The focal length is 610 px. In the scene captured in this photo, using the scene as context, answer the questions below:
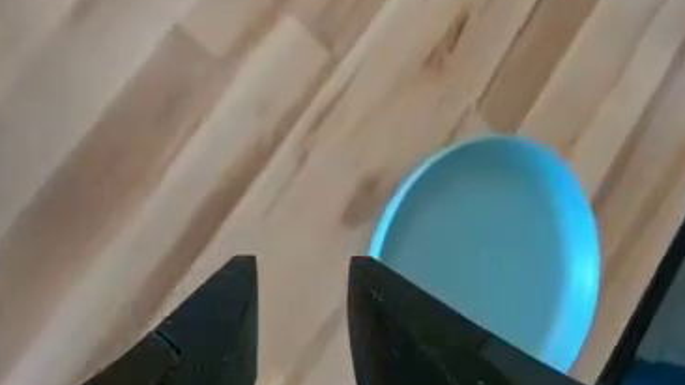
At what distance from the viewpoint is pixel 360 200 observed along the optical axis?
376mm

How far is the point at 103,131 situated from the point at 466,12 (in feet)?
0.815

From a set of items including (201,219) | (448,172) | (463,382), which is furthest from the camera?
(448,172)

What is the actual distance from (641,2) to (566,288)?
229 mm

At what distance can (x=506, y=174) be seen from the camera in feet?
1.407

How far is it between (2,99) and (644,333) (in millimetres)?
500

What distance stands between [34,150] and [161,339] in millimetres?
247

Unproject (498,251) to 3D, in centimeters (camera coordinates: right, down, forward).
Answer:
(10.4, 4.0, 43.2)

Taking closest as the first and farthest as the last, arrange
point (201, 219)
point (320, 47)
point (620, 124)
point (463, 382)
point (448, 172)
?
point (463, 382) → point (201, 219) → point (320, 47) → point (448, 172) → point (620, 124)

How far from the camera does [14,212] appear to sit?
274mm

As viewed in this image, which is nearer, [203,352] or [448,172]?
[203,352]

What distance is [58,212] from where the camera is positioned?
28.5 cm

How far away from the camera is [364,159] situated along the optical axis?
37.6 cm

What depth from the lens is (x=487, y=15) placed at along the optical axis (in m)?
0.420

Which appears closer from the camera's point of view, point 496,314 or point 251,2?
point 251,2

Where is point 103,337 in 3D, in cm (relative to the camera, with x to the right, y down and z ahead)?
(-12.3, 7.5, 30.1)

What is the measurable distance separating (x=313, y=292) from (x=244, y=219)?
0.208 feet

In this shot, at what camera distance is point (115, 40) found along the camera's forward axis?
0.967 feet

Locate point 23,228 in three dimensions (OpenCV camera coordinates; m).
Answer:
(-0.156, 0.018, 0.277)

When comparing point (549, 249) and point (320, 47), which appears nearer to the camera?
point (320, 47)

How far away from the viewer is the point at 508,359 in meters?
0.072

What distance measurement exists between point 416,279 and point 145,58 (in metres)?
0.216

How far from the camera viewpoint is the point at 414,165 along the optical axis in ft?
1.298
